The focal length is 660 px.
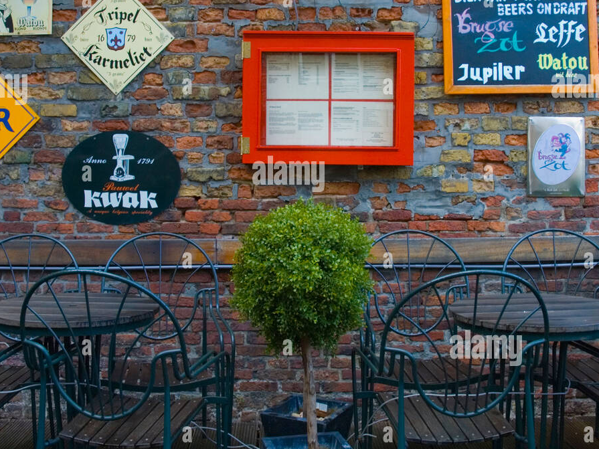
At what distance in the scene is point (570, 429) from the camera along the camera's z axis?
3.78m

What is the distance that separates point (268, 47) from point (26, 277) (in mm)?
1931

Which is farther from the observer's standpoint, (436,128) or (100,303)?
(436,128)

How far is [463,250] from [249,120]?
145 centimetres

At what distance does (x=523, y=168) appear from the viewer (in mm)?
3905

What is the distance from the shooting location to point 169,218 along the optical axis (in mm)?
3881

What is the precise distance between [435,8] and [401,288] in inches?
64.9

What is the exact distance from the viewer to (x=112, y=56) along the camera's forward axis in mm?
3836

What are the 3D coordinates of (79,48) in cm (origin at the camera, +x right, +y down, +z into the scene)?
(-129, -103, 384)

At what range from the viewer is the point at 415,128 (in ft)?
12.8

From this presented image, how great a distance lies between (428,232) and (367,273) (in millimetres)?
1157

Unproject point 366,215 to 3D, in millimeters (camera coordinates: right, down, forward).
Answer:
(391, -56, 3886)

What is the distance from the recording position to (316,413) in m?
3.22

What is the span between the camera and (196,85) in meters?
3.85

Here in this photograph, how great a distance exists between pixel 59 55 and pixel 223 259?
1.53 meters

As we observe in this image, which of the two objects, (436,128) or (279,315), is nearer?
(279,315)

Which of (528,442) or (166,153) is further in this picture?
(166,153)

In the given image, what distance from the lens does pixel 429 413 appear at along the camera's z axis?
267cm

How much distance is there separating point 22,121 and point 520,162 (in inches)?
115

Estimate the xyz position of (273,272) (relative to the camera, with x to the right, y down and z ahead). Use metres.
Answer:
(-0.10, 0.19, 2.62)

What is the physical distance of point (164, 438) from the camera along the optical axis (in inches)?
95.0
